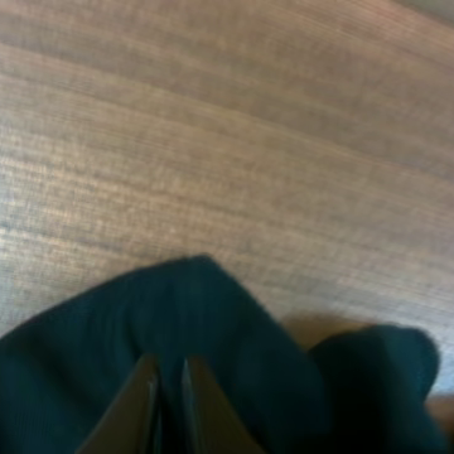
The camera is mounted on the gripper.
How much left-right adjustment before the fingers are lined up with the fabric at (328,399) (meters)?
0.057 meters right
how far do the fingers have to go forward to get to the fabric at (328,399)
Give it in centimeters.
~3.7 centimeters
